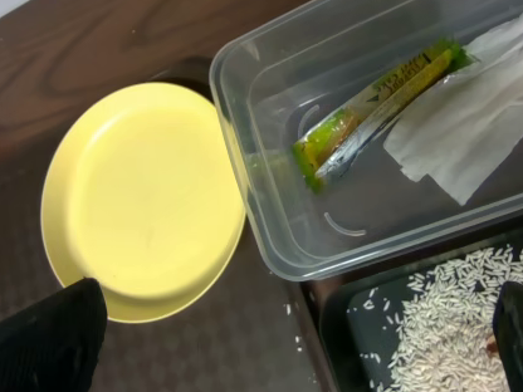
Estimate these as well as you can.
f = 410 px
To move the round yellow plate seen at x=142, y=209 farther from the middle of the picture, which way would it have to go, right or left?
left
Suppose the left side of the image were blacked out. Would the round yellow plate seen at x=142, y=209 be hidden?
yes
